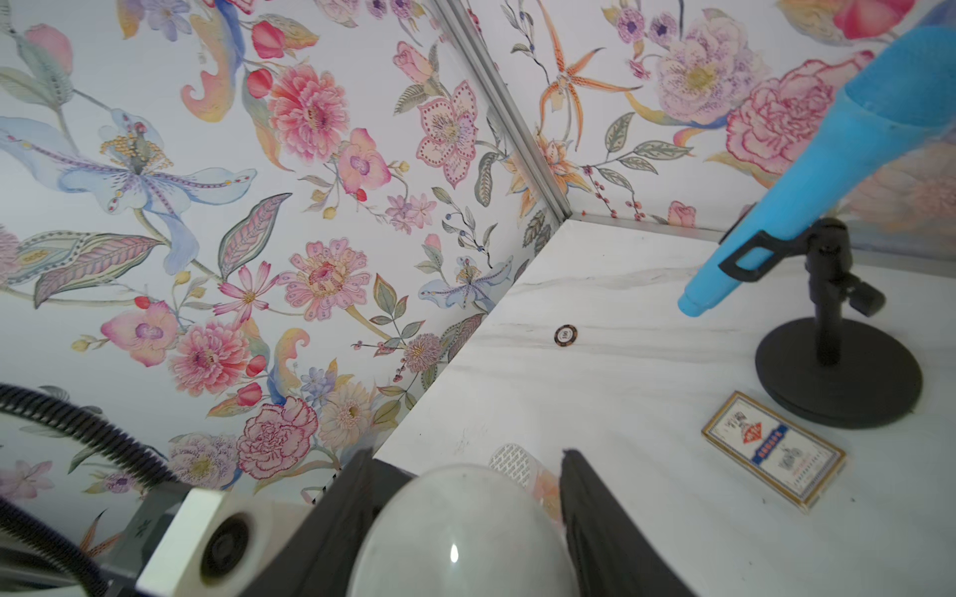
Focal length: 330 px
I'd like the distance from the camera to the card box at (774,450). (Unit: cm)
31.8

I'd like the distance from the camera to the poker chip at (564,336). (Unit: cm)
57.5

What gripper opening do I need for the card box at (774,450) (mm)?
58

